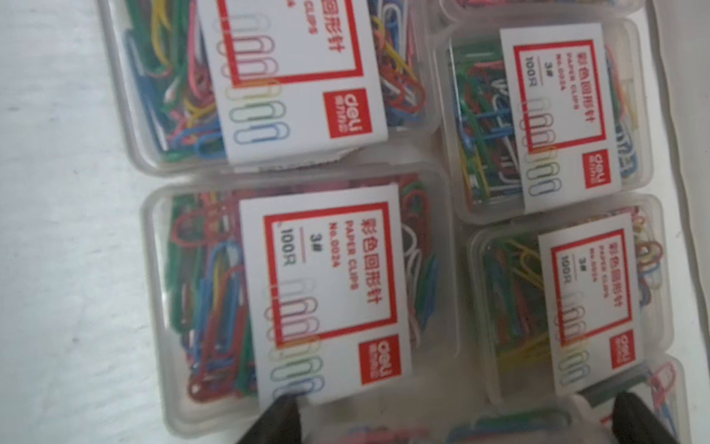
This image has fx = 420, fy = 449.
Q: Give me the depth of the desk at <2, 142>.
[A] 4 inches
[B] 2 inches
A: [A] 4 inches
Q: Need depth of the spot at pixel <216, 123> from the camera.
[A] 6 inches
[B] 4 inches
A: [B] 4 inches
Q: Looking at this photo, what's the depth of the spot at pixel <604, 114>?
[A] 4 inches
[B] 3 inches
[C] 2 inches
[D] 7 inches
A: [A] 4 inches
Q: How much distance separates the camera from the spot at pixel <7, 277>?
[A] 9 inches
[B] 5 inches
A: [B] 5 inches
